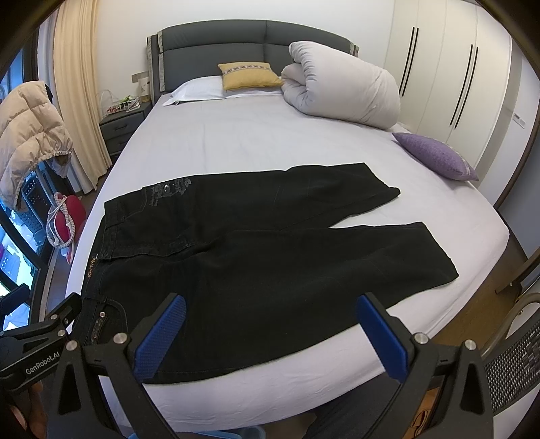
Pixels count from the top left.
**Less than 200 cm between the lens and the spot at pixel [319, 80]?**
Yes.

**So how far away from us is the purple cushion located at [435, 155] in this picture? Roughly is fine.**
61 cm.

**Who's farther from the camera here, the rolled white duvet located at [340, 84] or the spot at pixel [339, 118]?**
The spot at pixel [339, 118].

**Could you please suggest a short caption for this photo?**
Black trousers laid out on a bed

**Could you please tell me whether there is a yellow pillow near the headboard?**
Yes, there is.

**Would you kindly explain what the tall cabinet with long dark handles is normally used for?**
It is normally used for storing clothes and other household items.

